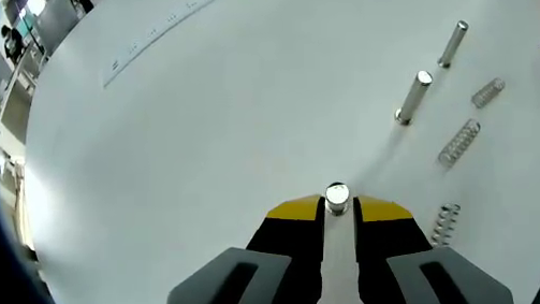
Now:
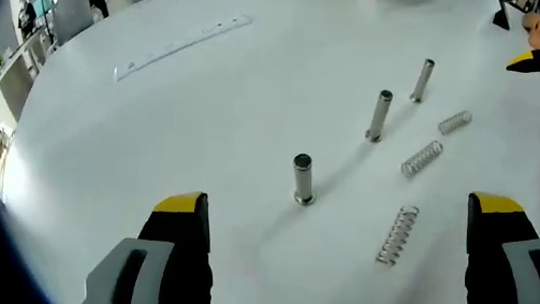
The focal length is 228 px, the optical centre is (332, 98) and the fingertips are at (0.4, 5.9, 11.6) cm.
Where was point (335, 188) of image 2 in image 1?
[369, 189]
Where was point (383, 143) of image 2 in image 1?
[415, 125]
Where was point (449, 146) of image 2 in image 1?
[485, 123]
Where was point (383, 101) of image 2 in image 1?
[420, 85]
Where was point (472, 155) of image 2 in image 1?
[509, 132]
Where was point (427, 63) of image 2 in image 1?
[460, 26]
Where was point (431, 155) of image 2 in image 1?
[468, 137]
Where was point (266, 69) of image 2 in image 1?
[265, 41]
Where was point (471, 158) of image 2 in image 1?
[508, 136]
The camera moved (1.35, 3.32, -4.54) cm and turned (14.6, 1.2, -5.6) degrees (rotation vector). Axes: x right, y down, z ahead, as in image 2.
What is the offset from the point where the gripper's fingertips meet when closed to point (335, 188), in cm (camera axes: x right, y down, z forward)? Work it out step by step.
Match in image 1: (369, 189)
Lens distortion: small
With the camera's turn undone = (369, 189) rotated by (-14.6, -1.2, 5.6) degrees = (356, 269)
Disparity in y = 269 − 188 = 81 px
Pixels from centre = 269 − 98 = 171 px
Depth = (focal length × move down − pixels from centre × move ahead) ÷ disparity = (228 × 3.32 − 171 × (-4.54)) ÷ 81 = (756.96 − (-776.34)) ÷ 81 = 1533.3 ÷ 81 = 18.9 cm
Right of the camera ≈ 0.3 cm
Down from the camera ≈ 7.9 cm
Offset = (right, down, depth) − fingertips = (0.3, 7.9, 18.9) − (0.4, 5.9, 11.6) = (-0.1, 2.0, 7.3) cm
Between the fingers? no
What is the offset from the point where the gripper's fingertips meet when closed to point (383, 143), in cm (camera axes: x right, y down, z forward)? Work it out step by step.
Match in image 1: (415, 125)
Lens distortion: small
With the camera's turn undone = (415, 125) rotated by (-14.6, -1.2, 5.6) degrees = (409, 195)
Disparity in y = 195 − 143 = 52 px
Pixels from centre = 195 − 98 = 97 px
Depth = (focal length × move down − pixels from centre × move ahead) ÷ disparity = (228 × 3.32 − 97 × (-4.54)) ÷ 52 = (756.96 − (-440.38)) ÷ 52 = 1197.34 ÷ 52 = 23.0 cm
Right of the camera ≈ 5.4 cm
Down from the camera ≈ 4.7 cm
Offset = (right, down, depth) − fingertips = (5.4, 4.7, 23.0) − (0.4, 5.9, 11.6) = (5.0, -1.2, 11.4) cm
Between the fingers? no
